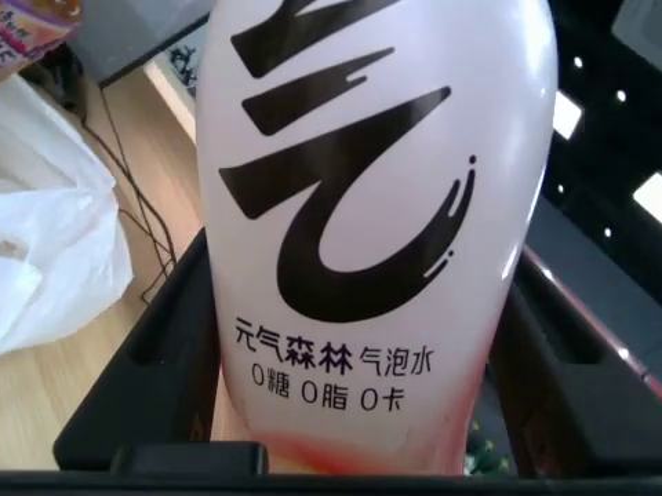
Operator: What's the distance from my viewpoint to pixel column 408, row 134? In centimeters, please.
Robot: 6.5
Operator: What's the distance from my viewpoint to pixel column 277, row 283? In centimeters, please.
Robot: 7.6
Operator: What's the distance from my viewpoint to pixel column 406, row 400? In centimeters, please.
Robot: 8.5
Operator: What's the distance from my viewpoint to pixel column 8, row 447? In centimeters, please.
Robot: 26.6
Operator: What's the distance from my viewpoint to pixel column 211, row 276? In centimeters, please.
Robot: 9.0
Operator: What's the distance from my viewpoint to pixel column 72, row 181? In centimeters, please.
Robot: 43.1
